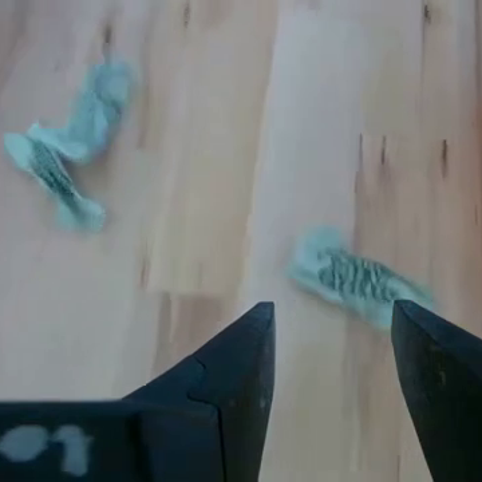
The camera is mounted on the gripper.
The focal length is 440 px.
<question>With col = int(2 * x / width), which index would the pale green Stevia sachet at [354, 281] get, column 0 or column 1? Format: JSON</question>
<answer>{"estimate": "column 1"}</answer>
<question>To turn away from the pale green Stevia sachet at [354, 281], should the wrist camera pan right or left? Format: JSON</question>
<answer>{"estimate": "left"}</answer>
